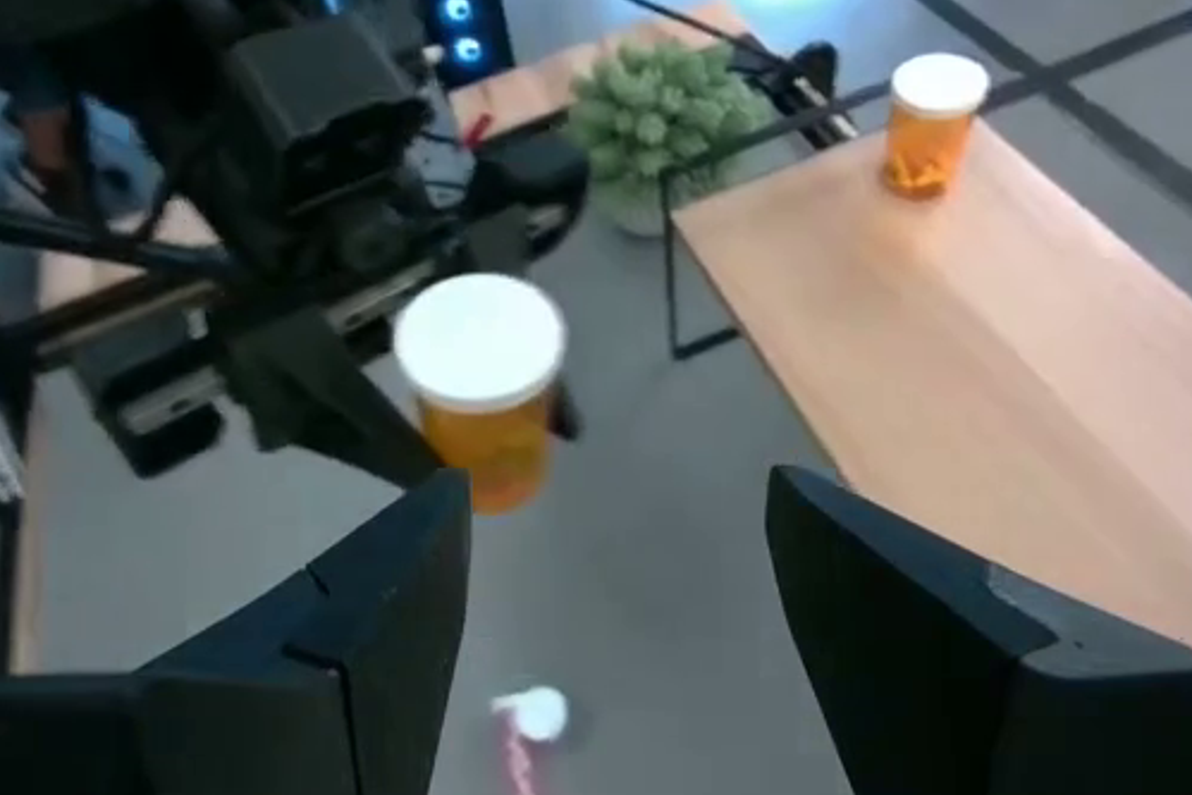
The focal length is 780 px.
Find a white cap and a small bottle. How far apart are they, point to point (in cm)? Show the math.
White cap: at (481, 335), depth ~ 21.1 cm
Small bottle: at (942, 79), depth ~ 39.3 cm
Gap across the image ~ 25.7 cm
Depth gap = 39.3 - 21.1 = 18.2 cm
Distance = sqrt(gap across the image**2 + depth gap**2) = sqrt(25.7**2 + 18.2**2) = 31.5 cm
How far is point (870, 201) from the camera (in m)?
0.44
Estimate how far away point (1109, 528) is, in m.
0.32
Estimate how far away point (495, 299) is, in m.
0.22
